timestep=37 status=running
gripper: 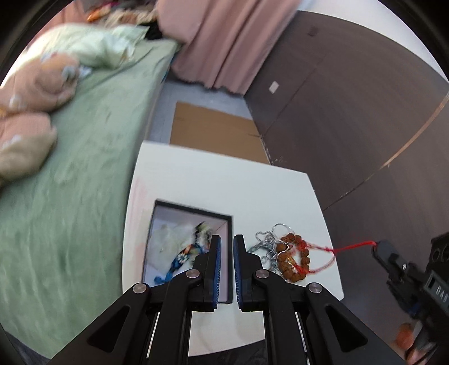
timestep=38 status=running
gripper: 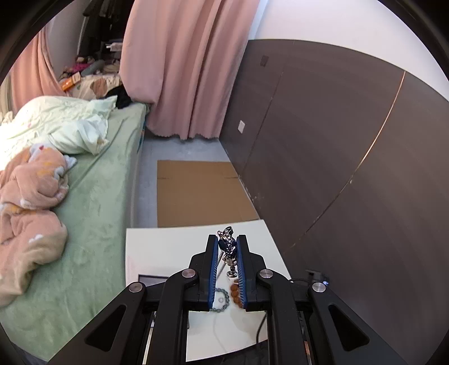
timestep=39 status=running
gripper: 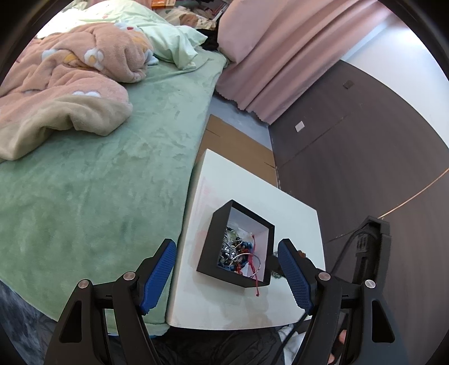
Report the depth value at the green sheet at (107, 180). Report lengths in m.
approximately 0.225 m
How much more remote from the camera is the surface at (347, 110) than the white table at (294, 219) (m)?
approximately 0.436 m
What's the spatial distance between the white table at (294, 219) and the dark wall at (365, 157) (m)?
approximately 0.697 m
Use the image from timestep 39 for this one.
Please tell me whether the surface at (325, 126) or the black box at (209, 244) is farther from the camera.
the surface at (325, 126)
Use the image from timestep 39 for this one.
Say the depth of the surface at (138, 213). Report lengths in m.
approximately 0.237 m
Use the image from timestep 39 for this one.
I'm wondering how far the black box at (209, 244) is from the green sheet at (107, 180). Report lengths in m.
approximately 0.193 m
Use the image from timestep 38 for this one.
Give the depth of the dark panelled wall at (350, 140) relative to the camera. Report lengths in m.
approximately 0.548 m
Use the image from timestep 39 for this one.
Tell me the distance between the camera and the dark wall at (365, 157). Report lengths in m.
approximately 0.720 m
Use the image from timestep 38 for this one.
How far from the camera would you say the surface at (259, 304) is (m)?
approximately 0.066 m
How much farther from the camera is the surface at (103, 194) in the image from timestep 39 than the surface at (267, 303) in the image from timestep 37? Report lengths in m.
0.152 m
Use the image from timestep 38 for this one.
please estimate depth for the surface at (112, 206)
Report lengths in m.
approximately 0.460 m
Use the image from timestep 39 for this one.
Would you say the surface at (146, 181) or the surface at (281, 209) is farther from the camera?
the surface at (281, 209)
